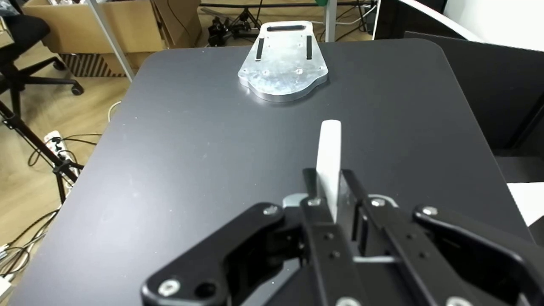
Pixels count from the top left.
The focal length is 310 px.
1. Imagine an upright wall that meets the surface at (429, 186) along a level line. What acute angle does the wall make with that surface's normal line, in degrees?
0 deg
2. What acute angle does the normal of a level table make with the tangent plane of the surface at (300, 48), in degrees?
88 deg
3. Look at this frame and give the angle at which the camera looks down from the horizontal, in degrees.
50 deg
